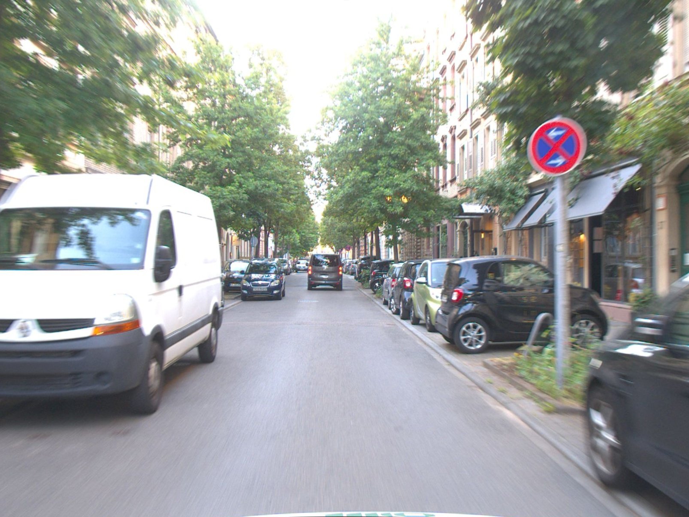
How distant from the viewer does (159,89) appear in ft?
34.6

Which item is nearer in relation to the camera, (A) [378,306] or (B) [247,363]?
(B) [247,363]

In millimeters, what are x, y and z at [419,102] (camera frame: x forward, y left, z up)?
(29988, -3222, 6417)

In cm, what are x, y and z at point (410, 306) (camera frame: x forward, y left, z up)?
(1830, -173, -120)

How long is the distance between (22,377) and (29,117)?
353 centimetres

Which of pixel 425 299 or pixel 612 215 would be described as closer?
pixel 425 299

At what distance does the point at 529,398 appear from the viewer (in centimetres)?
785

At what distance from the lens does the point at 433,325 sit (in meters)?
15.1

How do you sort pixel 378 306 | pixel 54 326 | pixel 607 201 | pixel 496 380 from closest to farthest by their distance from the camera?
pixel 54 326, pixel 496 380, pixel 607 201, pixel 378 306

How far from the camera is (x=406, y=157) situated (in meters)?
27.8

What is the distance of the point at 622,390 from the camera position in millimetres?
4547

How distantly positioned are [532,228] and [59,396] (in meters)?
18.9

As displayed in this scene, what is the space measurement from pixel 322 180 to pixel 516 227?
14.9m

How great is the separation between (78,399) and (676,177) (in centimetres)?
1177

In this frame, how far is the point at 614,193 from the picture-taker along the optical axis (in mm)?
14532

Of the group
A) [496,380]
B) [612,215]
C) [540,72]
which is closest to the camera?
[540,72]

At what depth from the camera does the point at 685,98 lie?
1093 centimetres

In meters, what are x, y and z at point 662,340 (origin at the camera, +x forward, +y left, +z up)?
(3.96, -1.81, -0.44)

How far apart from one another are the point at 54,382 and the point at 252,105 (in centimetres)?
2379

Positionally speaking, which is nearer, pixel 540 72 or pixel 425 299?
pixel 540 72

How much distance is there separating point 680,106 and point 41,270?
9.47m

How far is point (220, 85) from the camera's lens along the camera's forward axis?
33.4ft

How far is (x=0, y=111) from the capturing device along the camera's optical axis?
26.6 ft
